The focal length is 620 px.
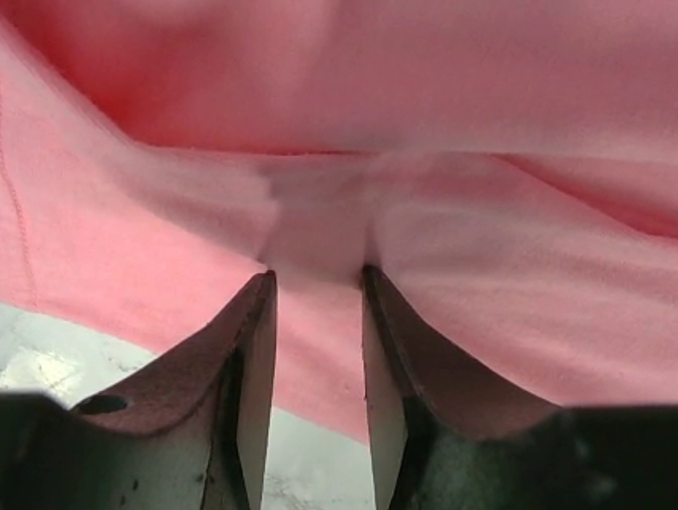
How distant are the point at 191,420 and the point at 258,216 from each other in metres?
0.079

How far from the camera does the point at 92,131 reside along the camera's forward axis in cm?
13.4

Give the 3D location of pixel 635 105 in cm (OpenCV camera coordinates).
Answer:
(4.6, -2.3, 9.6)

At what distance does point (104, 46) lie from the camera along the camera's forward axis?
122 millimetres

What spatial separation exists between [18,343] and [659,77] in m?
0.237

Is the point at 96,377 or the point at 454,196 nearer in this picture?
the point at 454,196

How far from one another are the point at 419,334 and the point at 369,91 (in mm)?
43

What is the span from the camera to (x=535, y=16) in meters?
0.093

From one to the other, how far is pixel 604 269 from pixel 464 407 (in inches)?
2.58

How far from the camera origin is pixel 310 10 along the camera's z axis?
10.3 cm

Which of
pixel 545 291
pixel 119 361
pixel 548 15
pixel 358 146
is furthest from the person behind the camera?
pixel 119 361

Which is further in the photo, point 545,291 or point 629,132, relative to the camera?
point 545,291

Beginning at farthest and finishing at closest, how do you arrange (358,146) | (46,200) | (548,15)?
(46,200) > (358,146) > (548,15)

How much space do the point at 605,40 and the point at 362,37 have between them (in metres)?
0.038

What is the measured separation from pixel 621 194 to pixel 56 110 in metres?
0.118

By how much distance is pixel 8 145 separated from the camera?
0.150 metres

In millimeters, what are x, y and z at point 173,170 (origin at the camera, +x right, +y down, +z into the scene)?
(-37, -19, 136)

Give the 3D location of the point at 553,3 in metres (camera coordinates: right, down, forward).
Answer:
(0.032, -0.037, 0.091)

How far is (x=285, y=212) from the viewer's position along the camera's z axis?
13.9 cm

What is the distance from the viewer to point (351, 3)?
9.9cm

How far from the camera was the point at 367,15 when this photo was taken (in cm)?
10.0

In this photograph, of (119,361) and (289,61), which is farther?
(119,361)

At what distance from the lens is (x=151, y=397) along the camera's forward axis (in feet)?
0.257
